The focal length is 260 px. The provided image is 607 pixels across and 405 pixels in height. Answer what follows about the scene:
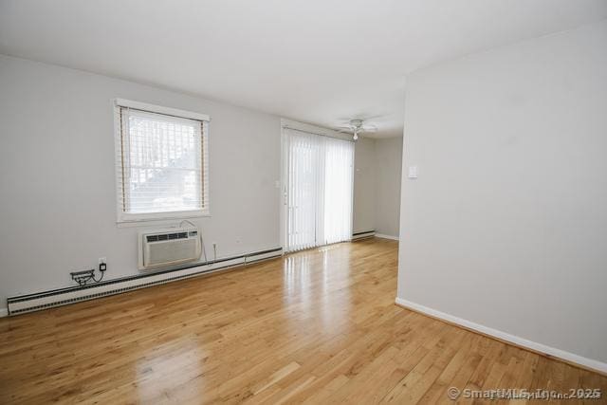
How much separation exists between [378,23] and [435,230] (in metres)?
1.98

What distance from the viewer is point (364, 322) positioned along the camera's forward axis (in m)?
2.62

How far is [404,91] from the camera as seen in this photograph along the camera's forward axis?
342cm

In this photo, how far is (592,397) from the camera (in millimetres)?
1699

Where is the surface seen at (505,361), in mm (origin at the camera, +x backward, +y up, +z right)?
(-2041, -1244, 1574)

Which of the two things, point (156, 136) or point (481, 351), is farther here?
point (156, 136)

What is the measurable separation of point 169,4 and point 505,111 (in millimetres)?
2782

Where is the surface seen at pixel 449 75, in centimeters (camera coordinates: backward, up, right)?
(-257, 125, 143)

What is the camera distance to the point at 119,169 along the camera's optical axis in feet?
10.5

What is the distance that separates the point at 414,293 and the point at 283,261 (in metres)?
2.40

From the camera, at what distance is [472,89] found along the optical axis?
243 centimetres

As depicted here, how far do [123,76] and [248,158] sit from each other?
6.41 feet

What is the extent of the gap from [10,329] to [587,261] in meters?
4.92

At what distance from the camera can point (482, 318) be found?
8.01ft

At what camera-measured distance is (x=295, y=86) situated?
3326mm

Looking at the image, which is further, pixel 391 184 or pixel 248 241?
pixel 391 184

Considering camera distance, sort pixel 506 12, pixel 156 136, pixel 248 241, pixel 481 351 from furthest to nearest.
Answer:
1. pixel 248 241
2. pixel 156 136
3. pixel 481 351
4. pixel 506 12

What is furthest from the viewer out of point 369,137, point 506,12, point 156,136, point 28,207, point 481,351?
point 369,137

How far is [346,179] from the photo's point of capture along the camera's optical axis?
6.26 meters

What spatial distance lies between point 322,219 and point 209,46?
13.2ft

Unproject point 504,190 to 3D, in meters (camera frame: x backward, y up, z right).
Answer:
(-2.30, 0.11, 1.76)

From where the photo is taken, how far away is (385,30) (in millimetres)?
2086

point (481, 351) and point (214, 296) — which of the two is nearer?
point (481, 351)
